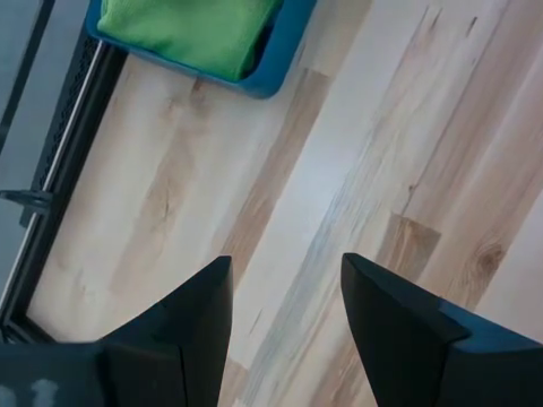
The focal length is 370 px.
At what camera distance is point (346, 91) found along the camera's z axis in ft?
1.043

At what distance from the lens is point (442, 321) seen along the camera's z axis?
0.217 feet

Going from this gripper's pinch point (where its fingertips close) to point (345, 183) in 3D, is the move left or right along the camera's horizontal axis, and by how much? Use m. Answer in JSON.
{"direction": "right", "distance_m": 0.058}

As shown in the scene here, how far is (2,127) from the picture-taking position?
5.275 ft

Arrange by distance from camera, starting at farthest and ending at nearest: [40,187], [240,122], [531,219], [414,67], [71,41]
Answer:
[71,41], [40,187], [240,122], [414,67], [531,219]

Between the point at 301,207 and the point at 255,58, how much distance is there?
0.136 meters

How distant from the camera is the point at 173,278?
0.359 meters

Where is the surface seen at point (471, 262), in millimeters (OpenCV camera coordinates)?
(149, 45, 282)

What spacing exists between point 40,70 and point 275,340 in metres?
1.749

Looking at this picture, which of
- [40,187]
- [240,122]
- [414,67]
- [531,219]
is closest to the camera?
[531,219]

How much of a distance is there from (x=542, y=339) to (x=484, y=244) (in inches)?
2.92

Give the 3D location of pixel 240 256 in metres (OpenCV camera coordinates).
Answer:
(-0.029, 0.049, 0.339)

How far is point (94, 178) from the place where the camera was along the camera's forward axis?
39.7 cm

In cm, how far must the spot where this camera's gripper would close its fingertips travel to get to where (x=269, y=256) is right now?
22.2

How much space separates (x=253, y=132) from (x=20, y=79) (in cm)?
174.6

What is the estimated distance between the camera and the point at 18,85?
5.211ft

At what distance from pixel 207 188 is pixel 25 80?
169.6 centimetres

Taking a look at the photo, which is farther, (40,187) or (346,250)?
(40,187)

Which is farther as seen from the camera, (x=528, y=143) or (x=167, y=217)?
(x=167, y=217)

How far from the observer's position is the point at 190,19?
32.3 centimetres

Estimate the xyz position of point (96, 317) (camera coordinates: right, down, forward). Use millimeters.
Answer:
(-190, 124, 385)

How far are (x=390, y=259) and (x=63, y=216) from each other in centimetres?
35.3

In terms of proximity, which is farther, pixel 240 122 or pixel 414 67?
pixel 240 122

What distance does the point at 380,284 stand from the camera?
8.4 cm

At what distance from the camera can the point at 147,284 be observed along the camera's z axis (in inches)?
14.49

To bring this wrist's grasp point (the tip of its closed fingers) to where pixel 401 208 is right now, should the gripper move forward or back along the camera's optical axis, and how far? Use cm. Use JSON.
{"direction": "forward", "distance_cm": 18.9}

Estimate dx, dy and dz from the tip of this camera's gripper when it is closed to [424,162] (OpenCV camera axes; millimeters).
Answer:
(117, -53, 186)
